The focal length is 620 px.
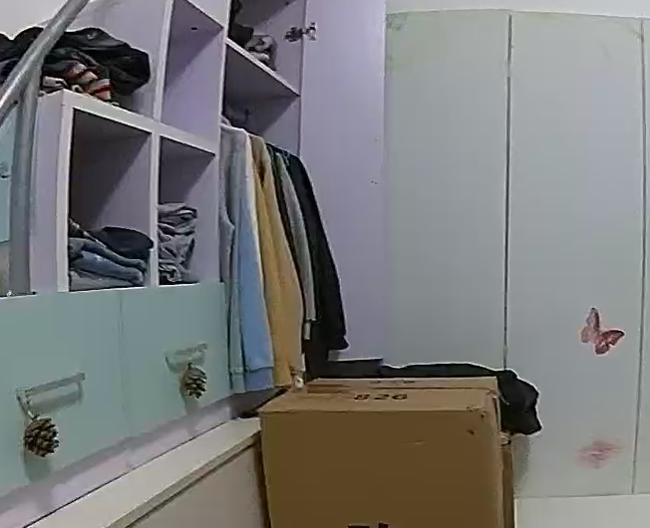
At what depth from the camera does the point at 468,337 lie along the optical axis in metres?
1.705

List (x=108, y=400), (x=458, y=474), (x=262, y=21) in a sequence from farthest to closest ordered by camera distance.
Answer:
(x=262, y=21) → (x=458, y=474) → (x=108, y=400)

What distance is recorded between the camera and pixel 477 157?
5.606 feet

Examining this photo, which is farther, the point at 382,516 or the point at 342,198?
the point at 342,198

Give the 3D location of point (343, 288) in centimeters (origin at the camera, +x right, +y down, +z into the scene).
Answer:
(5.1, 6.7, 171.2)

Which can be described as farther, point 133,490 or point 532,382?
point 532,382

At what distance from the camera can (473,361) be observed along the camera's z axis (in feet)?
5.575

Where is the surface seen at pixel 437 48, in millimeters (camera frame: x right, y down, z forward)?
(300, -651, 1754)

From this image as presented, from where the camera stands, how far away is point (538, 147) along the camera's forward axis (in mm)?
1658

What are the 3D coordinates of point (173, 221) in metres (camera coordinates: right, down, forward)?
(-0.311, -0.092, 1.235)

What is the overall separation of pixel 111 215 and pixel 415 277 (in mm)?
939

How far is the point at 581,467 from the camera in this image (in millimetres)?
1595

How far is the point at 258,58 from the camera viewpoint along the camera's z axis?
5.139ft

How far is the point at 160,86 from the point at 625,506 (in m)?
1.546

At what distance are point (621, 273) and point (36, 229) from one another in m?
1.453

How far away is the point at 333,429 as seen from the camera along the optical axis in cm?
107.4

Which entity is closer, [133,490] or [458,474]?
[133,490]

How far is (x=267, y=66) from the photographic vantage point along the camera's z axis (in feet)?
5.351

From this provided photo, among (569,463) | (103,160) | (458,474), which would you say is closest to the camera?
(458,474)

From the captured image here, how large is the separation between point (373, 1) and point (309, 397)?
3.888 ft

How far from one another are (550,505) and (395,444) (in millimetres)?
792

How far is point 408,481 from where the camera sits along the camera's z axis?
1.035 metres

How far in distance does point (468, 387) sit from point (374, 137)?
0.812 metres
